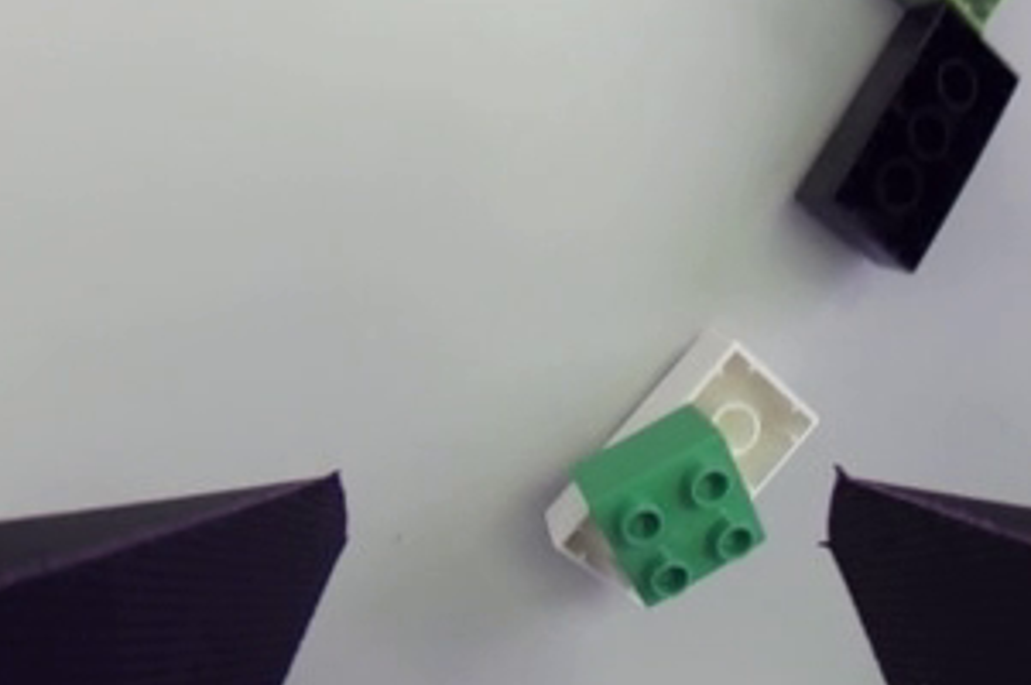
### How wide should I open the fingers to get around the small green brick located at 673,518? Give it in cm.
3 cm.

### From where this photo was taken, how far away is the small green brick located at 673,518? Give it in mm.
157 mm.

